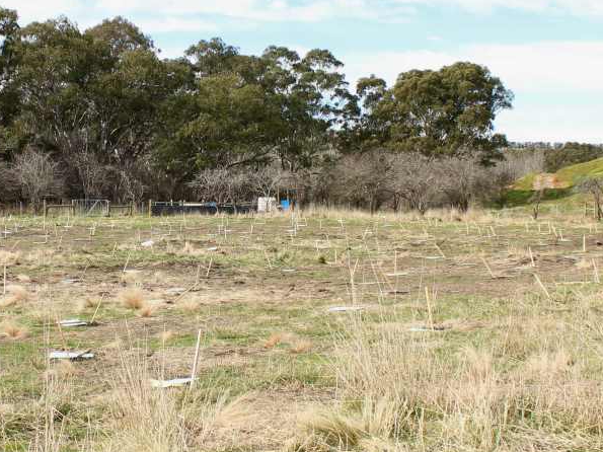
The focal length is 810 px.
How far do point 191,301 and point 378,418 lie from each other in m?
6.69

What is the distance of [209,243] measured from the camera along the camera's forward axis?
759 inches

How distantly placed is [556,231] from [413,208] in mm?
19088

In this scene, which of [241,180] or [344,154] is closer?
[241,180]

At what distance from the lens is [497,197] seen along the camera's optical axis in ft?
169

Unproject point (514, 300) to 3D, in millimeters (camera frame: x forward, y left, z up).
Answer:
(9299, -2463, -862)

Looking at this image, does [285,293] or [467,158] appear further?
[467,158]

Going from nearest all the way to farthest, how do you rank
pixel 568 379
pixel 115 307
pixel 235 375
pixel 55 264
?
pixel 568 379 < pixel 235 375 < pixel 115 307 < pixel 55 264

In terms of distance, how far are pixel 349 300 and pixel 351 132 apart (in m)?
41.4

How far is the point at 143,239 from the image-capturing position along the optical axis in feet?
65.7

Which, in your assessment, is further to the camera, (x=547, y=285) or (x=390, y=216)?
(x=390, y=216)

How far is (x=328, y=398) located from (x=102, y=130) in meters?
33.5

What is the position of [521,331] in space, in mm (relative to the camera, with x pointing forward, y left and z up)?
(7265, -1989, -958)

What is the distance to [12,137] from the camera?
111 feet

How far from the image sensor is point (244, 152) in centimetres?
3937

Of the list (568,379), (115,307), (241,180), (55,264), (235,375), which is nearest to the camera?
(568,379)

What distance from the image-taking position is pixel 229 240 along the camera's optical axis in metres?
19.7

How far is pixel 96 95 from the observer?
116 feet

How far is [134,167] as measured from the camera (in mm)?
37841

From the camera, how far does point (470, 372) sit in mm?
4836

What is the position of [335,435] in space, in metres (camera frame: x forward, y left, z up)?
(4.39, -0.19, -1.13)

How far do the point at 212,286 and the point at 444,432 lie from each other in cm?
887

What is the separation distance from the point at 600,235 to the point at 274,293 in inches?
495
